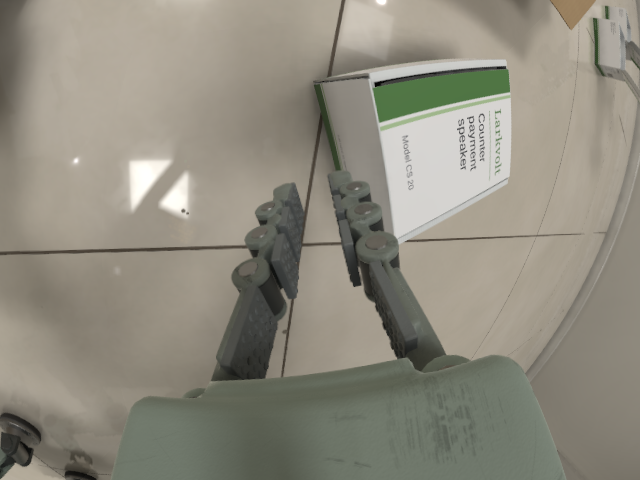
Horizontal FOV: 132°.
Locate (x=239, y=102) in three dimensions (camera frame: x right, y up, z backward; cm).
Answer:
(-6.3, 10.8, -19.3)

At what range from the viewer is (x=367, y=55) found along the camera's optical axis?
21.2cm

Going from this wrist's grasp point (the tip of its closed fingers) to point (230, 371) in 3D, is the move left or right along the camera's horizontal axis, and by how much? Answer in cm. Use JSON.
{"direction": "left", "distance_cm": 2.3}

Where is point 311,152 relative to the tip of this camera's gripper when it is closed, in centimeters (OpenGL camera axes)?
(-0.5, 6.1, -8.8)

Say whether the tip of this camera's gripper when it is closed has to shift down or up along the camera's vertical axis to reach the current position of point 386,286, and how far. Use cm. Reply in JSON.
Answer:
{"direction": "down", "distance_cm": 3.0}

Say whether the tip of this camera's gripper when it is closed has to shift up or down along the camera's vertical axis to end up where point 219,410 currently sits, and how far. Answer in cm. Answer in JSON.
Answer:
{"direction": "down", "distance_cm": 4.8}

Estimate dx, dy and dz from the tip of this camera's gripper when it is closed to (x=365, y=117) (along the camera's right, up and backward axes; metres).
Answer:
(0.031, 0.060, -0.011)

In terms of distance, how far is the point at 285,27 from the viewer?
17.6 cm

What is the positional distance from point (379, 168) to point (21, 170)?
29.3cm

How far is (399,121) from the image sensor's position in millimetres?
156

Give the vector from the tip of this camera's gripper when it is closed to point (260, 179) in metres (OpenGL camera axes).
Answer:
(-0.049, 0.035, -0.081)

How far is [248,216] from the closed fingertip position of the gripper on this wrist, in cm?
11.1

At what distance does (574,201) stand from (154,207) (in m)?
1.01

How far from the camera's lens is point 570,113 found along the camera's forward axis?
40.0 centimetres

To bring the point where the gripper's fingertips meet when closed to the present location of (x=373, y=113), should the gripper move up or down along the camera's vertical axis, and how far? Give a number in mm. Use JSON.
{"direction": "up", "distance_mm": 58}

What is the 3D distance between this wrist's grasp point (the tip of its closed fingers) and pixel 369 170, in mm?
63

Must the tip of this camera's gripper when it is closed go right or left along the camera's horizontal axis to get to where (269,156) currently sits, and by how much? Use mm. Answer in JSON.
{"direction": "left", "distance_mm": 40}

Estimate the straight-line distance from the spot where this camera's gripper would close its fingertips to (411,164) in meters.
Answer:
0.08

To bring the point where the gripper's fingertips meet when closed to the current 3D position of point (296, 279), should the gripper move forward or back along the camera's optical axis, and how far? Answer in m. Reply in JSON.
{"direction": "back", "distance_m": 0.032}

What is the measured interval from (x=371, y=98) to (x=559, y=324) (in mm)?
2559
